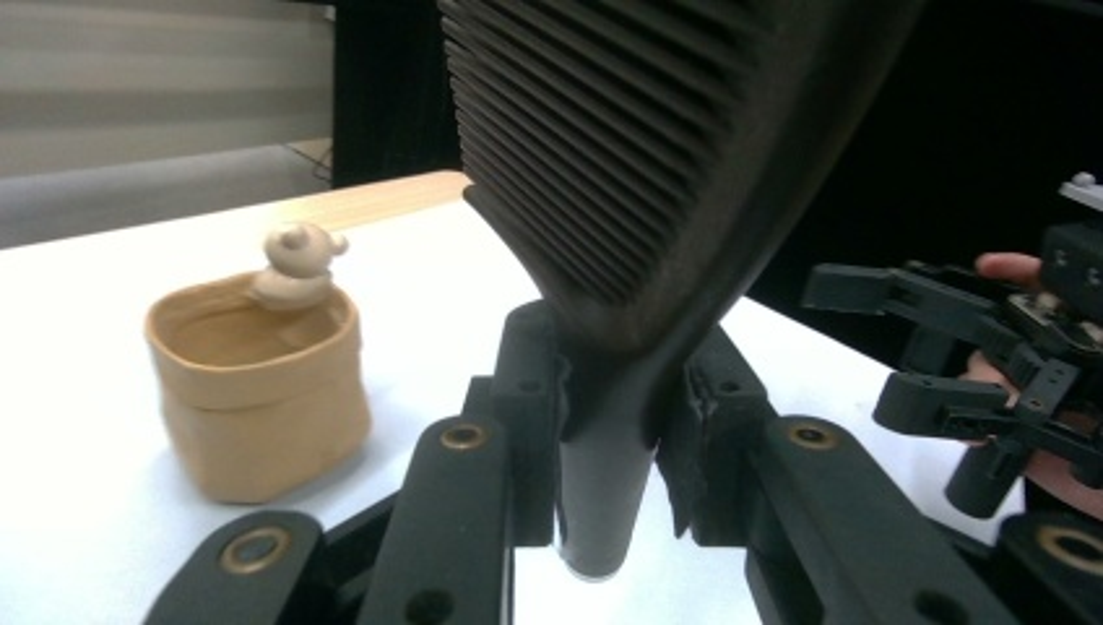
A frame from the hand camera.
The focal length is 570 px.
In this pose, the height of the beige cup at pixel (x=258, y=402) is 7.7 cm.
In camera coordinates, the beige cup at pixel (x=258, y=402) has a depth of 20.8 cm.
